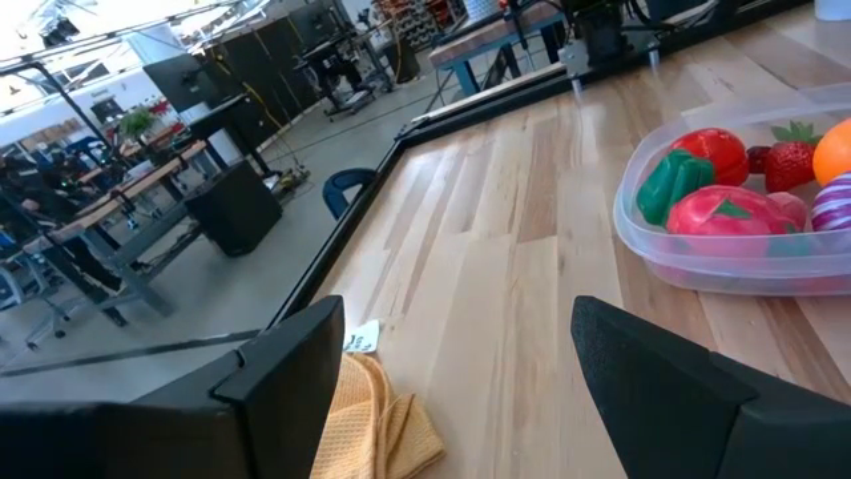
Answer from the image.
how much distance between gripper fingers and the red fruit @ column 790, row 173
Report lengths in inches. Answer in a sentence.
It measures 11.4 inches.
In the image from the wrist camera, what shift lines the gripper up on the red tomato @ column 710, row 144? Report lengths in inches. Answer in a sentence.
Translate 7.2 inches to the right and 0.8 inches up.
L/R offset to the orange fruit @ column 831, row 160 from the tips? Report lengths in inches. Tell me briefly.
Best guess: 8.6 inches to the right.
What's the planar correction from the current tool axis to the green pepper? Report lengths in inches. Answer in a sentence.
Go 6.2 inches to the right and 0.1 inches up.
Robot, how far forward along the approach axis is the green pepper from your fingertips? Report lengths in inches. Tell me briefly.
About 7.2 inches along the axis.
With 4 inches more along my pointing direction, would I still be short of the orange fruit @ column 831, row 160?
Yes
